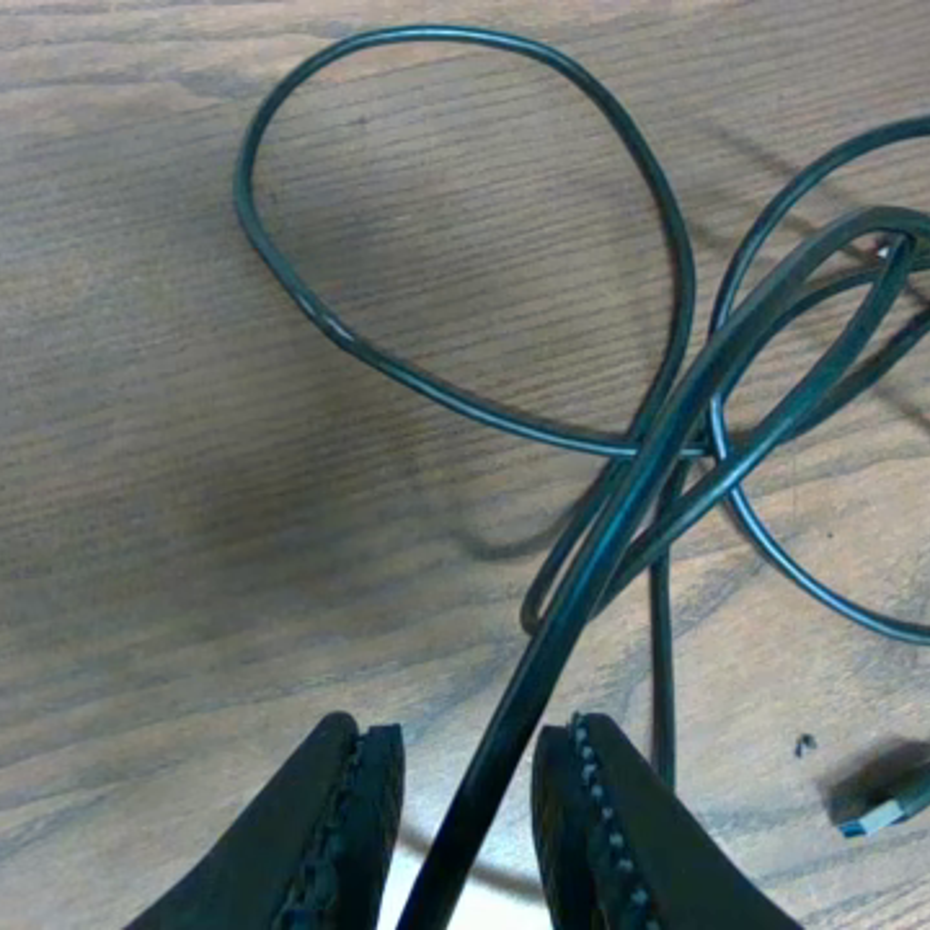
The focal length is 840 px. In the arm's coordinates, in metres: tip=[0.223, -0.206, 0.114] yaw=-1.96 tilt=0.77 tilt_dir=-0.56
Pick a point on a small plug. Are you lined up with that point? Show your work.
Small plug: pixel (926, 784)
Spot straight below the gripper: (385, 743)
Offset right in the image: about 0.145 m
Offset up in the image: about -0.011 m
Image right, in the arm's axes = (cos(yaw), sin(yaw)) = (cos(-1.96), sin(-1.96)) = (-0.379, -0.925)
Image up, in the arm's axes = (-sin(yaw), cos(yaw)) = (0.925, -0.379)
Move = offset right * image right + offset up * image up = 0.145 * (-0.379, -0.925) + (-0.011) * (0.925, -0.379) = (-0.065, -0.130) m
Target = tip + move = (0.223, -0.206) + (-0.065, -0.130) = (0.158, -0.336) m
Length of the move = sqrt((-0.065)^2 + (-0.130)^2) = 0.145 m
Lined up (within 0.02 m)? 0.145 >= 0.02, so no
